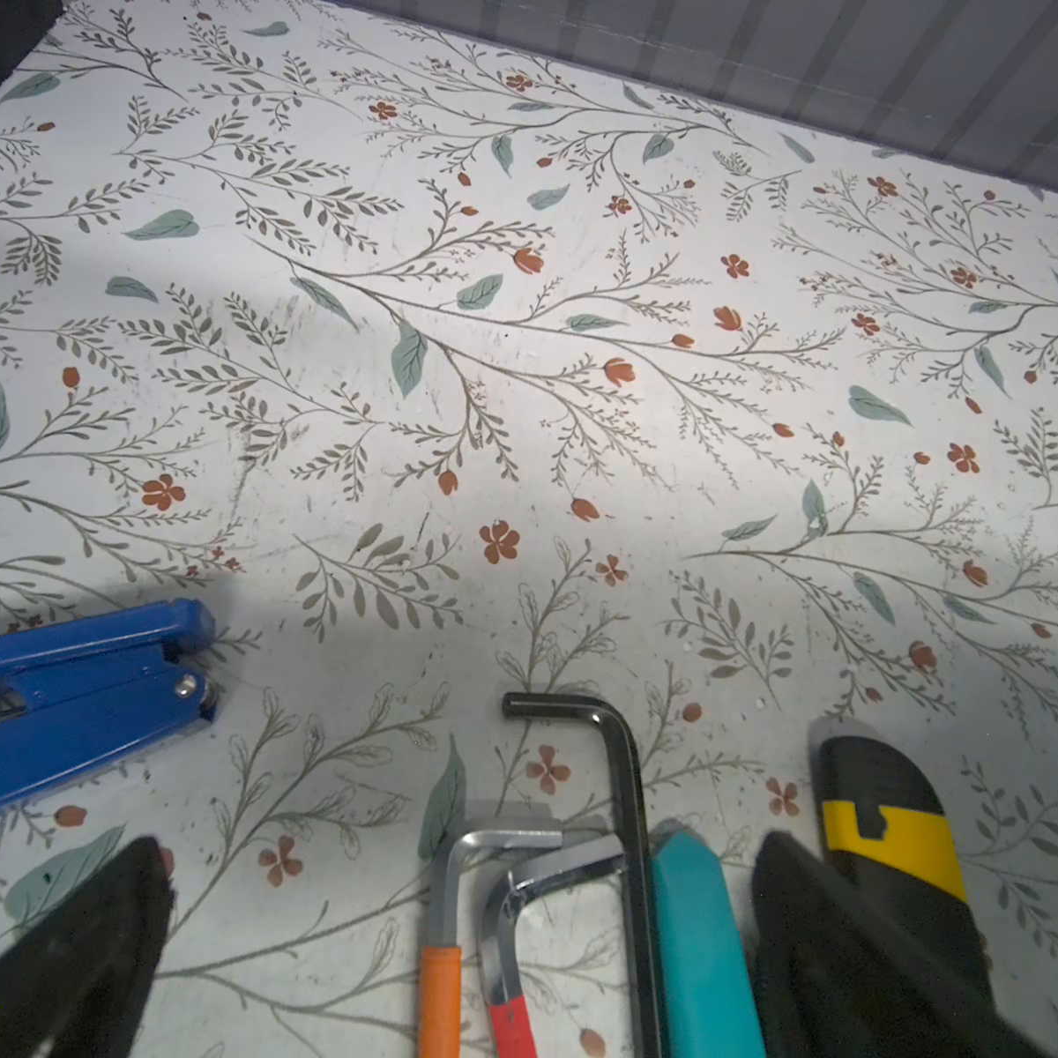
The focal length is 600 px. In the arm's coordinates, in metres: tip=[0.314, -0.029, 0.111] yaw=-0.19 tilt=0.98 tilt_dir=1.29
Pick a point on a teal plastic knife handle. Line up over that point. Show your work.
Teal plastic knife handle: at (713, 1011)
Where the gripper would land: (414, 878)
Gap right in the picture ≈ 0.084 m
Gap up in the picture ≈ -0.032 m
Picture right, in the arm's axes = (cos(yaw), sin(yaw)) = (cos(-0.19), sin(-0.19)) = (0.982, -0.189)
Picture up, in the arm's axes = (-sin(yaw), cos(yaw)) = (0.189, 0.982)
Move = gap right * picture right + gap up * picture up = 0.084 * (0.982, -0.189) + (-0.032) * (0.189, 0.982) = (0.076, -0.047) m
Target = tip + move = (0.314, -0.029) + (0.076, -0.047) = (0.390, -0.076) m
Length of the move = sqrt(0.076^2 + (-0.047)^2) = 0.089 m
Lined up already (within 0.02 m)? 0.089 >= 0.02, so no
